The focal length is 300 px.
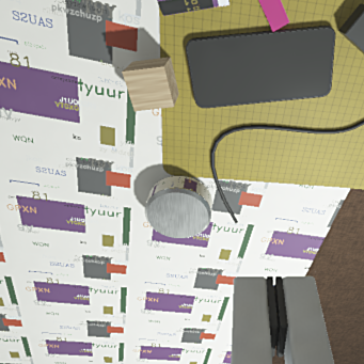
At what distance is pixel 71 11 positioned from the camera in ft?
1.000

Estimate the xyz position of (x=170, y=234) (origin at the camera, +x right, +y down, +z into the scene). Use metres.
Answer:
(-0.011, 0.068, 0.414)

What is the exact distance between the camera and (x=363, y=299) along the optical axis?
5.095 feet

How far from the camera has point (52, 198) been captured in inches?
17.58

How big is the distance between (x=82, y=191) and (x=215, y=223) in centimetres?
18.6

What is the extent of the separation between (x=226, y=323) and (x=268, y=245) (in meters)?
0.221

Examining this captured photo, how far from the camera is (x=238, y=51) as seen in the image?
29.2 cm

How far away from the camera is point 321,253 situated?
54.19 inches

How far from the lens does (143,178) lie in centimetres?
41.1

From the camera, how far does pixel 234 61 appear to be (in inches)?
11.74

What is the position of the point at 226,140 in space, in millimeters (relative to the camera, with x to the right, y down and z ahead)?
(57, -52, 361)

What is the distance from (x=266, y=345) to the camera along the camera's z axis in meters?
0.081

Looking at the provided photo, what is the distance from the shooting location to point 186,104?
342mm

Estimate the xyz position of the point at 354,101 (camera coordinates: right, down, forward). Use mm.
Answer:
(200, -93, 310)
